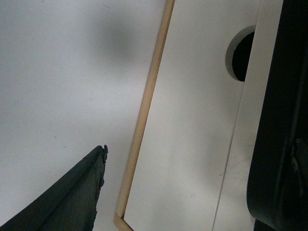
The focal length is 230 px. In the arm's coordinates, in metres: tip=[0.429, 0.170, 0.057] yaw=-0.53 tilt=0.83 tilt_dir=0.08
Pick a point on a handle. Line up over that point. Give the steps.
Handle: at (286, 98)
Going straight down, the gripper lands at: (72, 107)
Error right in the image: about 0.025 m
Error up in the image: about 0.023 m
Image right, in the arm's axes = (cos(yaw), sin(yaw)) = (cos(-0.53), sin(-0.53)) = (0.863, -0.506)
Image up, in the arm's axes = (-sin(yaw), cos(yaw)) = (0.506, 0.863)
Move = error right * image right + error up * image up = 0.025 * (0.863, -0.506) + 0.023 * (0.506, 0.863) = (0.033, 0.007) m
New position = tip + move = (0.429, 0.170) + (0.033, 0.007) = (0.462, 0.177) m
Distance to move = sqrt(0.033^2 + 0.007^2) = 0.034 m
Already lined up (within 0.02 m)? 0.034 >= 0.02, so no
